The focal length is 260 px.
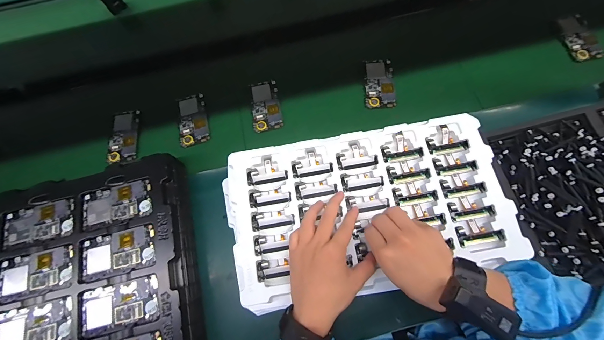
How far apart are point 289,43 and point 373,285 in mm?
596

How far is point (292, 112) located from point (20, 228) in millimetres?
537

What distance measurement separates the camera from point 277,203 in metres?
0.442

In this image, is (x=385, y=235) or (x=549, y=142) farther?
(x=549, y=142)

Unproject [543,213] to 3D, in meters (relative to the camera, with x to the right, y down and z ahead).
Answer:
(0.386, 0.070, 0.420)

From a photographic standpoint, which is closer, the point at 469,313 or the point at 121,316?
the point at 469,313

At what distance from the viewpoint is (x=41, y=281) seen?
432 millimetres

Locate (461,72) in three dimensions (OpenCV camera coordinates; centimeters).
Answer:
(35.1, -21.4, 57.7)

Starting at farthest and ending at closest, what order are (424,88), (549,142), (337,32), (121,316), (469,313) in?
1. (337,32)
2. (424,88)
3. (549,142)
4. (121,316)
5. (469,313)

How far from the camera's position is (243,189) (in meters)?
0.436

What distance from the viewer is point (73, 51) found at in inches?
27.15

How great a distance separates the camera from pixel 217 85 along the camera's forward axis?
0.618 metres

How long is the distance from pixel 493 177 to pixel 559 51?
1.373 ft

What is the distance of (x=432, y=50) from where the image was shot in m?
0.597

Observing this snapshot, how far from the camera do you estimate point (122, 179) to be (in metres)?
0.477

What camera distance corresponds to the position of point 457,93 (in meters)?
0.561

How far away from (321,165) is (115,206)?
1.214 feet

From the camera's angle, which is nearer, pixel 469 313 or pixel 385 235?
pixel 469 313

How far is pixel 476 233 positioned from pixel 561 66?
0.474m

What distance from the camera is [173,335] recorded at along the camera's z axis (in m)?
0.393

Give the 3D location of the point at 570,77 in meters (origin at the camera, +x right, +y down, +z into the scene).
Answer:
(0.574, -0.197, 0.561)

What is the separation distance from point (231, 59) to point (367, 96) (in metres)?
0.354

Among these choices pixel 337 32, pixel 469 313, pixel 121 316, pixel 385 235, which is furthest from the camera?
pixel 337 32
